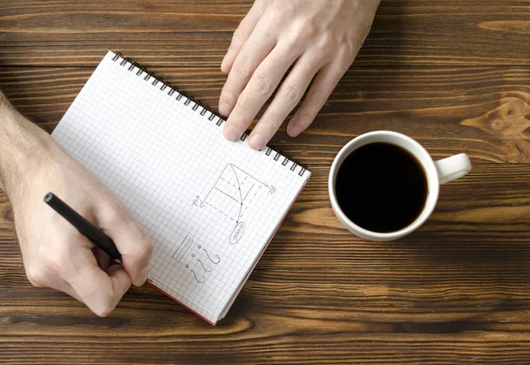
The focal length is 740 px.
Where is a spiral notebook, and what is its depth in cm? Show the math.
Pixel: (182, 182)
Opposite edges: (92, 76), (251, 269)
Apparent size = √((251 - 92)² + (269 - 76)²) = 250 px
True size ≈ 21.6 cm
Distance from the camera = focal length · true size / apparent size = 740 · 21.6 / 250 = 63.9 cm
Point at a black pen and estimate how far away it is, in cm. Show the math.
Pixel: (83, 226)
Opposite edges: (46, 194), (120, 257)
Apparent size = √((120 - 46)² + (257 - 194)²) = 97 px
True size ≈ 7.1 cm
Distance from the camera = focal length · true size / apparent size = 740 · 7.1 / 97 = 54.2 cm
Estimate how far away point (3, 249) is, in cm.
64.4
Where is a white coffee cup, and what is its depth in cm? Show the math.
Pixel: (428, 166)
Opposite edges: (329, 198), (469, 161)
Apparent size = √((469 - 329)² + (198 - 161)²) = 145 px
True size ≈ 11.3 cm
Distance from the camera = focal length · true size / apparent size = 740 · 11.3 / 145 = 57.7 cm
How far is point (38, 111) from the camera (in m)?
0.66
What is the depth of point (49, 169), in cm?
59.3
